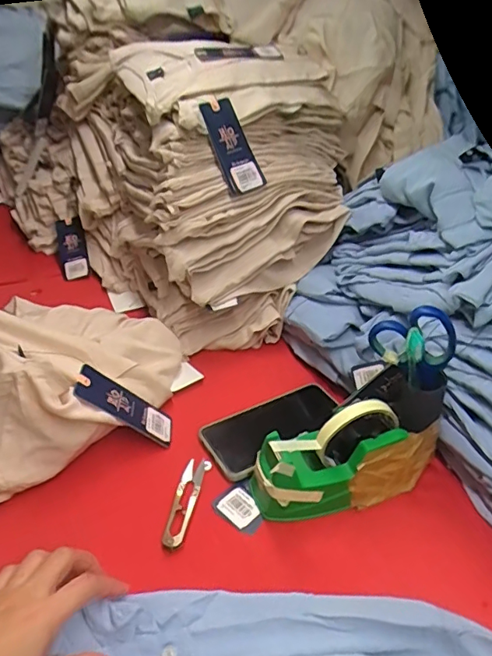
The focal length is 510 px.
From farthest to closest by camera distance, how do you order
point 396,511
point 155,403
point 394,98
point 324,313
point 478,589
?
point 394,98 → point 324,313 → point 155,403 → point 396,511 → point 478,589

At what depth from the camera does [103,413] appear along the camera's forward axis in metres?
0.50

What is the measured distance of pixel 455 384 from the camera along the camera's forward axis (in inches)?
19.35

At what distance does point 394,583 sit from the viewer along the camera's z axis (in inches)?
17.77

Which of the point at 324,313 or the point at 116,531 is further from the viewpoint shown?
the point at 324,313

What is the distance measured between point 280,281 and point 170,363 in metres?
0.19

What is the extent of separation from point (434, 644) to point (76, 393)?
0.36 metres

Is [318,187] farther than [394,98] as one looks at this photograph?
No

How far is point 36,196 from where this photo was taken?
853 millimetres

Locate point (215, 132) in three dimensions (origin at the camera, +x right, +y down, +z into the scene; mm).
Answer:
(-38, -242, 631)

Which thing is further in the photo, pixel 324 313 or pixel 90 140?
pixel 90 140

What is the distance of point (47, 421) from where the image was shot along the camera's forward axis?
1.532 ft

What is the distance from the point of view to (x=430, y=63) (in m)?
0.77

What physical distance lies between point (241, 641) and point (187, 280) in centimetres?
39.1

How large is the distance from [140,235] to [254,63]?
290mm

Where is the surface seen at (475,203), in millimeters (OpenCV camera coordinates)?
(234, -127, 519)

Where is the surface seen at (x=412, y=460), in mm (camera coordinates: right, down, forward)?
(164, 130, 498)

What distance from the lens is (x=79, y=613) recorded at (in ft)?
1.27

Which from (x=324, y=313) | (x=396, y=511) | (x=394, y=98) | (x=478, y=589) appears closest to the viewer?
(x=478, y=589)

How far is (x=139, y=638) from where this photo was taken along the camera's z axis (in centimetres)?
37.9

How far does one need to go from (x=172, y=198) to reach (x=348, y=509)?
39.9cm

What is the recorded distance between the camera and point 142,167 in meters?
0.70

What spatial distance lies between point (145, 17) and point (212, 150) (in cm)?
40.2
